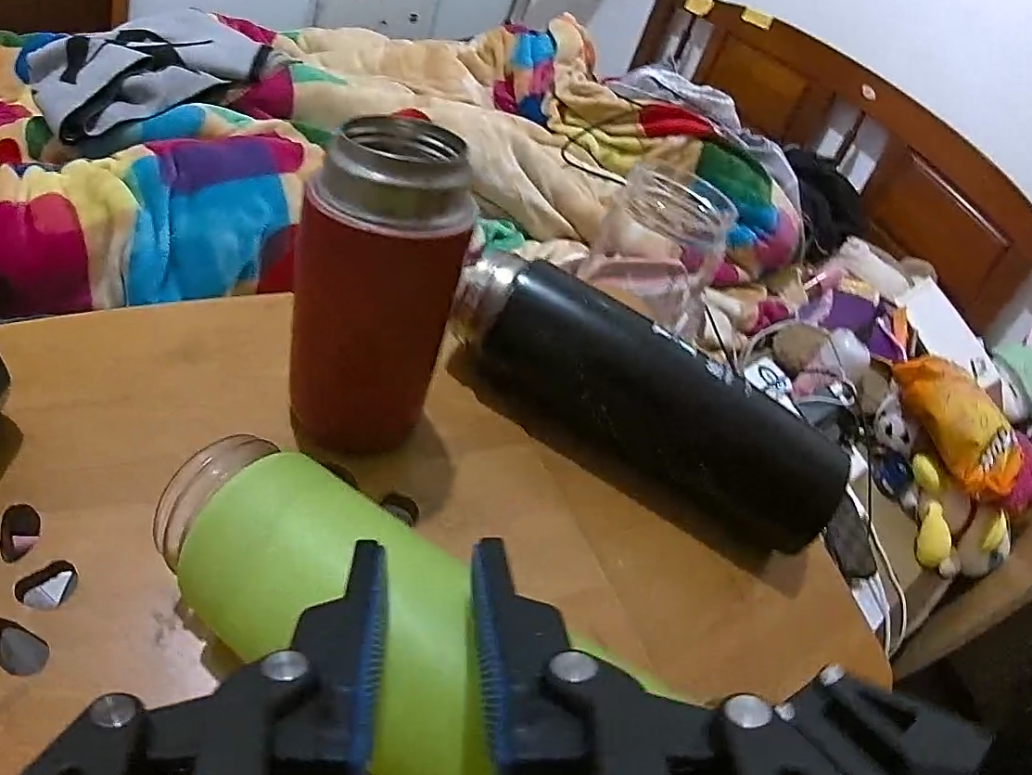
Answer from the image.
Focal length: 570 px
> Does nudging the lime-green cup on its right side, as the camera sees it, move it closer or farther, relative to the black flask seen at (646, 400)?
Farther.
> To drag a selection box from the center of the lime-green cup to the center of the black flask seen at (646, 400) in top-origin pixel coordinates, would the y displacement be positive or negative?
Negative.
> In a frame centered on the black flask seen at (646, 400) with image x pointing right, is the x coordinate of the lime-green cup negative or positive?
Negative.
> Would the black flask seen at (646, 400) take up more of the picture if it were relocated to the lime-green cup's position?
Yes.
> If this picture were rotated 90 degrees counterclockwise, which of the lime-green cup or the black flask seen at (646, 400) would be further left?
The black flask.
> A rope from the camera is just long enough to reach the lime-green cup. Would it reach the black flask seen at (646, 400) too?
No.
